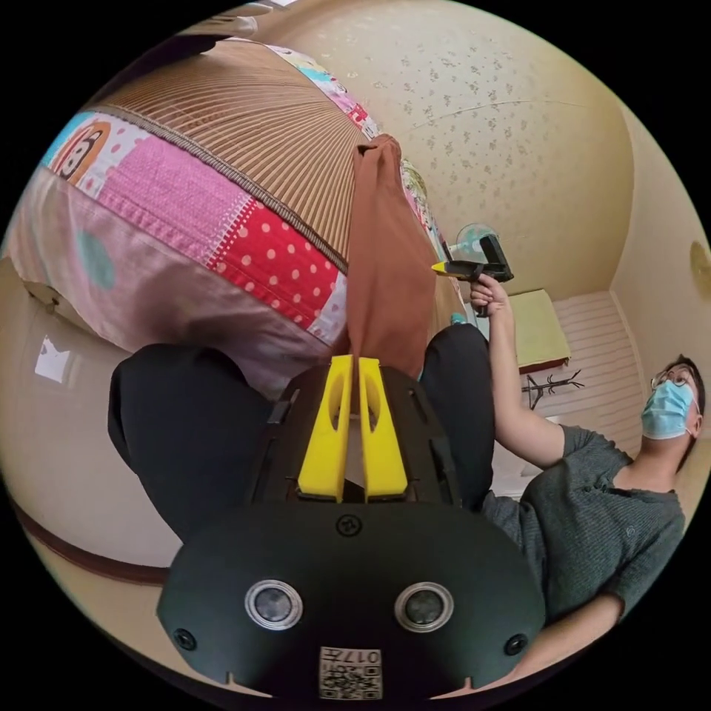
What's the camera's distance to the spot at pixel 464,194? Answer in a sentence.
The depth is 1.27 meters.
Need depth of the spot at pixel 301,345 from the camera. Tell me briefly.
0.23 meters from the camera.
Depth estimate for the spot at pixel 312,285, please. Tell me briefly.
Roughly 0.19 meters from the viewpoint.
distance the spot at pixel 470,226 and the spot at pixel 497,391
Tell me briefly.
Around 1.70 meters.
Does the spot at pixel 529,324 lie farther from the camera than the spot at pixel 497,391?
yep
Is the spot at pixel 470,226 further away from the camera than the spot at pixel 526,321?
nope
